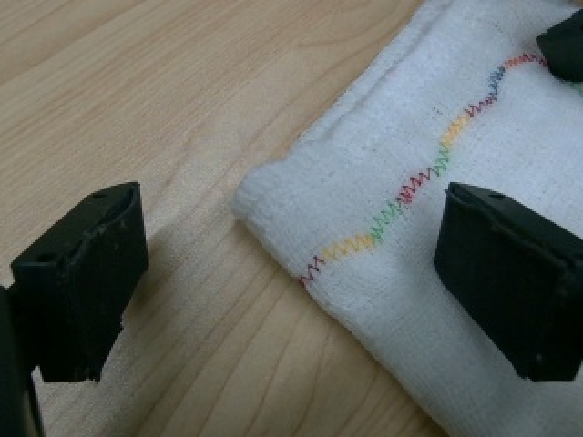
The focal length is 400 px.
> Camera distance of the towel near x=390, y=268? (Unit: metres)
roughly 0.090 meters
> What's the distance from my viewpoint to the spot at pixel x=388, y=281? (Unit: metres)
roughly 0.088 meters
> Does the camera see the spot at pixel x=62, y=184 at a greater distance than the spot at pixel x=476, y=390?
yes
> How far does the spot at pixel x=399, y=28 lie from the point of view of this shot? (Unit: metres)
roughly 0.144 meters
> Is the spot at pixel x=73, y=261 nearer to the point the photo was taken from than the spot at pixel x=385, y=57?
yes
